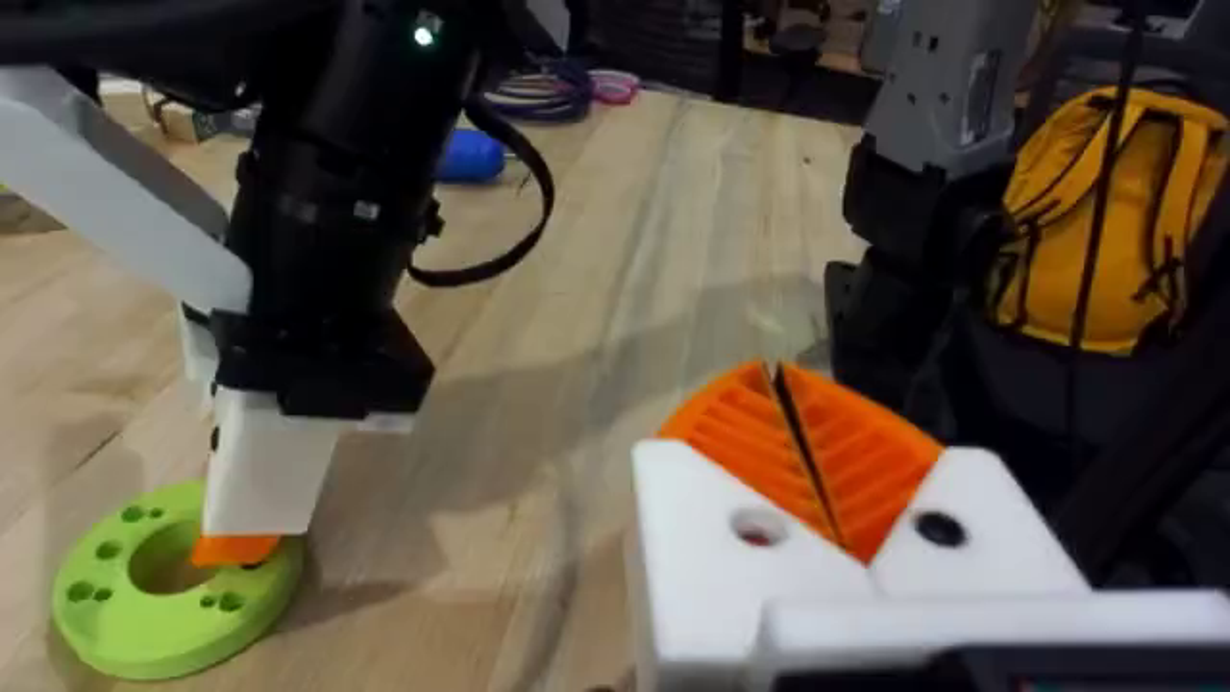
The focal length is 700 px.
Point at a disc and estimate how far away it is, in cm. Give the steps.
Pixel: (116, 596)
Edge pixels: (81, 536), (259, 639)
Size in the image = √((259 - 81)² + (639 - 536)²) = 206 px
True size ≈ 8.7 cm
Depth = focal length · true size / size in the image = 700 · 8.7 / 206 = 29.6 cm
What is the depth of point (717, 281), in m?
0.551
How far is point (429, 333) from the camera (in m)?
0.456
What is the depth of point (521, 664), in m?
0.289
